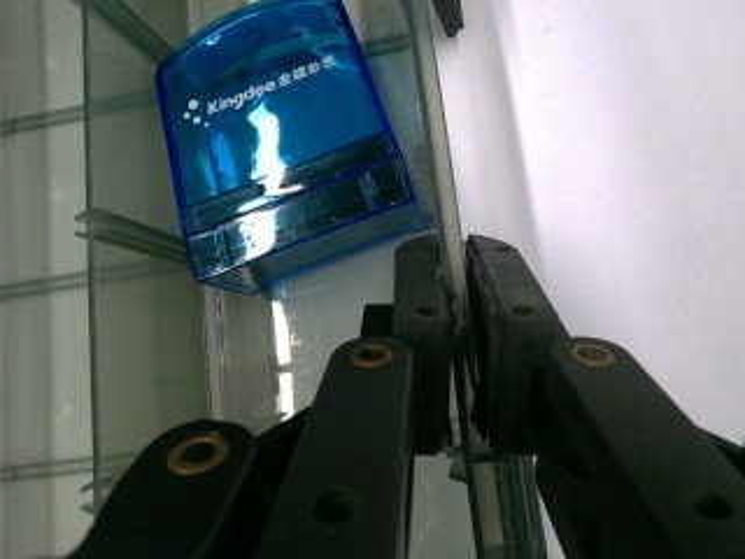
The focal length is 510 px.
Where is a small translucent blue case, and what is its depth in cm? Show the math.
Location: (294, 185)
Edge pixels: (173, 178), (377, 100)
Apparent size = sqrt((377 - 173)^2 + (178 - 100)^2) = 218 px
Real size: about 4.8 cm
Distance from the camera = focal length * real size / apparent size = 510 * 4.8 / 218 = 11.2 cm
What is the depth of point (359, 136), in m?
0.10
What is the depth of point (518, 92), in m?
0.12
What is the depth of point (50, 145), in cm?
14.3
